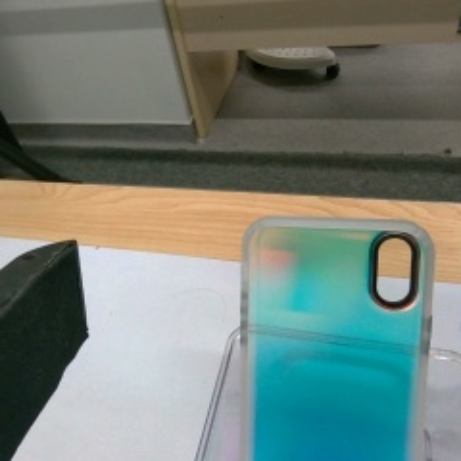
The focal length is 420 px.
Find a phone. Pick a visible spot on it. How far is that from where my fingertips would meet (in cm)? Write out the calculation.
Where the fingertips would meet: pixel (268, 253), depth: about 11.2 cm
Phone: pixel (337, 331), depth: about 16.8 cm
Forward = object depth - fingertip depth = 16.8 - 11.2 = 5.6 cm
Right of the fingertips: about 3.2 cm
Down from the fingertips: about 3.5 cm
Straight-line distance = sqrt(forward^2 + right^2 + down^2) = sqrt(5.6^2 + 3.2^2 + 3.5^2) = 7.3 cm
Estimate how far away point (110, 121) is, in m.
1.583
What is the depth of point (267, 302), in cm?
17.3
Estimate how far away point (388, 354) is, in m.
0.164
